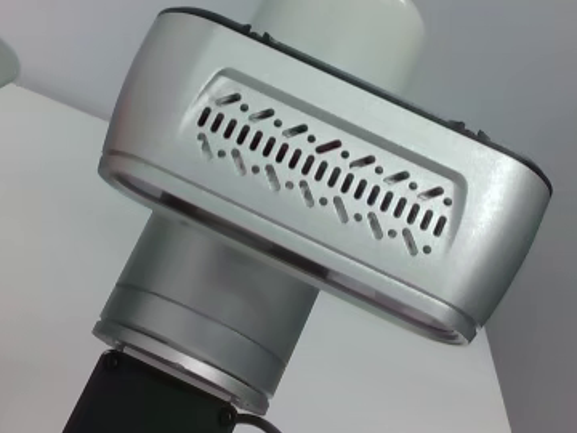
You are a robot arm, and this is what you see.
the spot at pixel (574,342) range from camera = 92.4 centimetres
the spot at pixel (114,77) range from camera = 84.5 centimetres
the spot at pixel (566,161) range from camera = 85.2 centimetres
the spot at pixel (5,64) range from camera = 29.3 centimetres
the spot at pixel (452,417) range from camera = 62.3 centimetres
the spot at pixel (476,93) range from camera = 82.9 centimetres
